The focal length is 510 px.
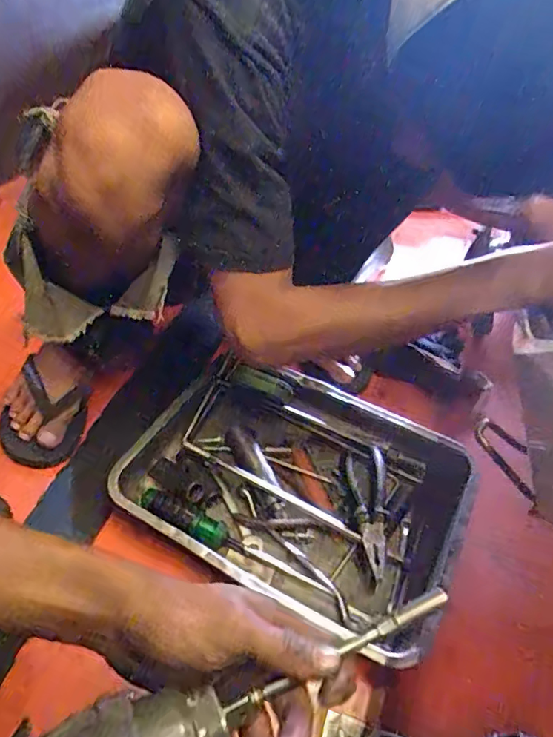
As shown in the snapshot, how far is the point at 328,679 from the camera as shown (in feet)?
0.869

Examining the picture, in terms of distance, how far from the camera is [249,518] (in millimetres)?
608

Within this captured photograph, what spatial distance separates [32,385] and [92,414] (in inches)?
3.45

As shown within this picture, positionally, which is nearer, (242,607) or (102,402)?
(242,607)

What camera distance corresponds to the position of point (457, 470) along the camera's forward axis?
2.139 feet

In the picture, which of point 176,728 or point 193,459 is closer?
point 176,728

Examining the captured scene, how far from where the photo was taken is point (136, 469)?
2.058 feet

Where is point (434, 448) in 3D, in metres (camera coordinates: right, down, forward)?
(0.208, 0.105, 0.669)

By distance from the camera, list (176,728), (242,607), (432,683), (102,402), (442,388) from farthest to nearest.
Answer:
1. (442,388)
2. (102,402)
3. (432,683)
4. (242,607)
5. (176,728)

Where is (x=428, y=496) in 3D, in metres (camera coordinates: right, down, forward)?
(0.197, 0.165, 0.654)

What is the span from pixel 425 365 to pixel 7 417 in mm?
621

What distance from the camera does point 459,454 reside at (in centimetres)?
65.4

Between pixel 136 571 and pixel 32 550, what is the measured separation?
67 mm

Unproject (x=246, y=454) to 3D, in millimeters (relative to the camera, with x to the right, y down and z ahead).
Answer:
(-39, 111, 655)

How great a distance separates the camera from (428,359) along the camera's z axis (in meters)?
0.825

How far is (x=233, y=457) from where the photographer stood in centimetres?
65.4

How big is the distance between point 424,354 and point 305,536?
0.376 metres

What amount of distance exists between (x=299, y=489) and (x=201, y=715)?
0.420m

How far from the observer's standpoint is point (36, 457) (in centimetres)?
65.0

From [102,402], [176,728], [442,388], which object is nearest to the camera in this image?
[176,728]

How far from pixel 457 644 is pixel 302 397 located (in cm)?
36.1

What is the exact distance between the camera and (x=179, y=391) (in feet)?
2.484

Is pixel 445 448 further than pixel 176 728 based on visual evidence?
Yes
